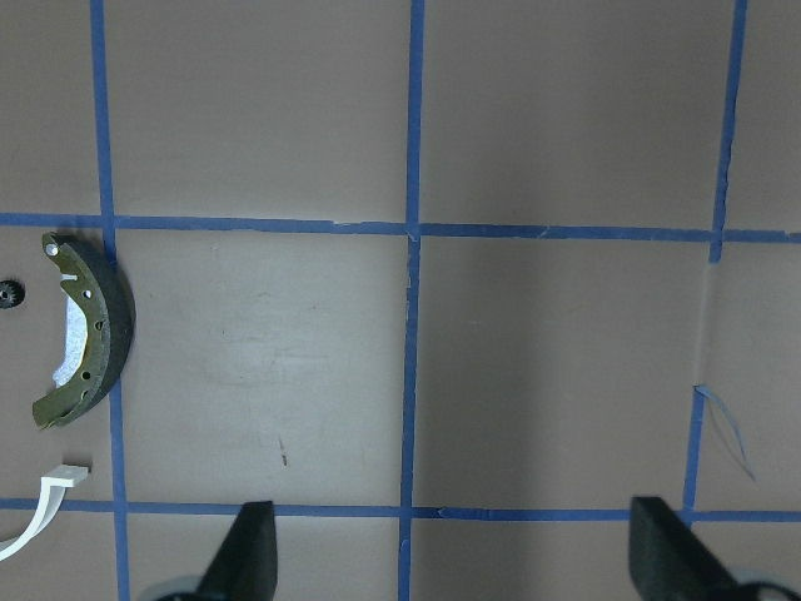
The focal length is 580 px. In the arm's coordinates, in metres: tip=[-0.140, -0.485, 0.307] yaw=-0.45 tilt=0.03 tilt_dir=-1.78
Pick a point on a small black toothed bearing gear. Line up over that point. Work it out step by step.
Small black toothed bearing gear: at (13, 293)
Going straight down, the gripper lands at: (416, 320)
Gap right in the image ~ -0.318 m
Gap up in the image ~ 0.028 m
Image right, in the arm's axes = (cos(yaw), sin(yaw)) = (cos(-0.45), sin(-0.45)) = (0.900, -0.435)
Image up, in the arm's axes = (-sin(yaw), cos(yaw)) = (0.435, 0.900)
Move = gap right * image right + gap up * image up = -0.318 * (0.900, -0.435) + 0.028 * (0.435, 0.900) = (-0.274, 0.164) m
Goal = tip + move = (-0.140, -0.485) + (-0.274, 0.164) = (-0.414, -0.321) m
Length of the move = sqrt((-0.274)**2 + 0.164**2) = 0.319 m
Lined up already (within 0.02 m)? 0.319 >= 0.02, so no
